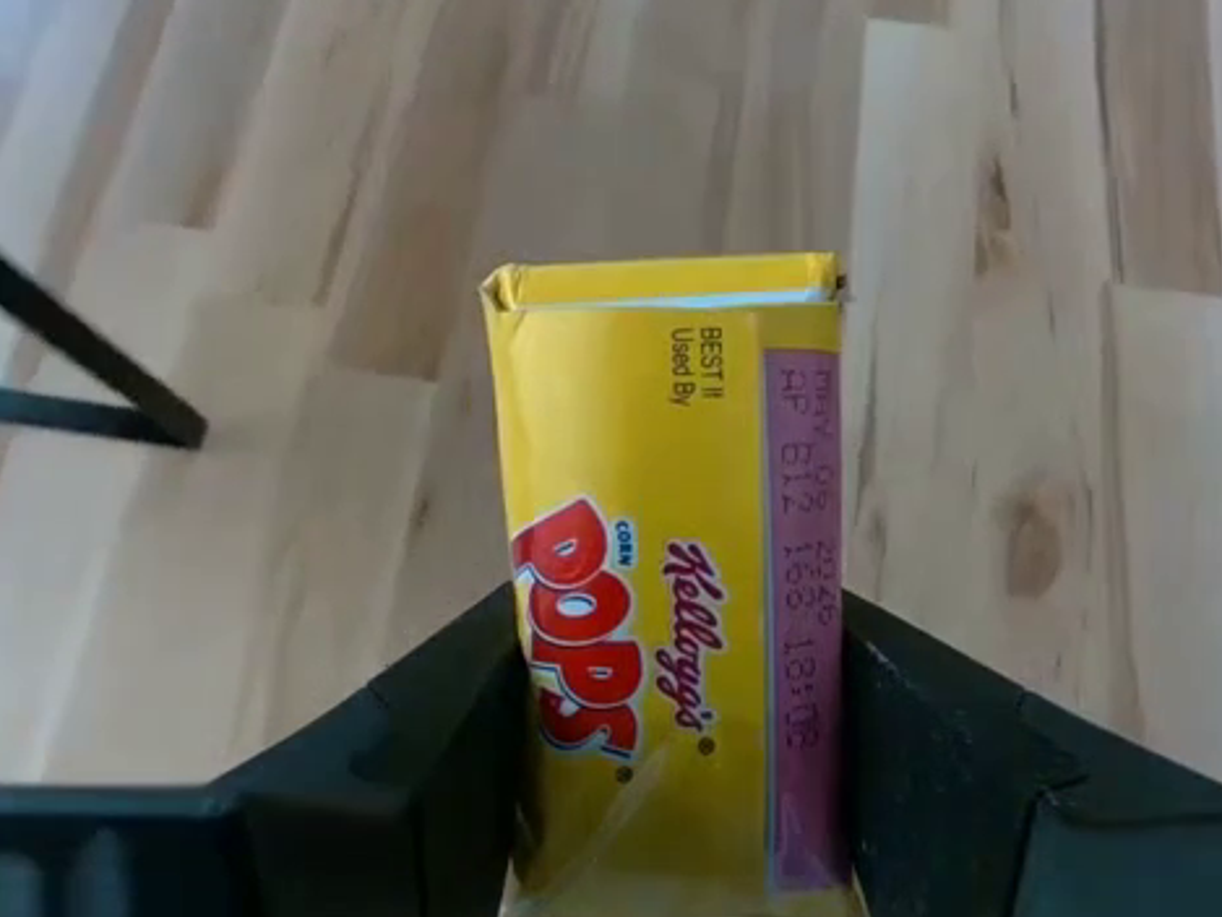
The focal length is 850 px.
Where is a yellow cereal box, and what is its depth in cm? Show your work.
Position in the image: (663, 355)
Edges: (519, 598), (837, 587)
Size in the image = sqrt((837 - 519)**2 + (598 - 587)**2) = 318 px
Real size ~ 3.1 cm
Depth = focal length * real size / size in the image = 850 * 3.1 / 318 = 8.3 cm
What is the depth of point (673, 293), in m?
0.08
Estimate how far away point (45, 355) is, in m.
0.28
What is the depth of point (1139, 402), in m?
0.28
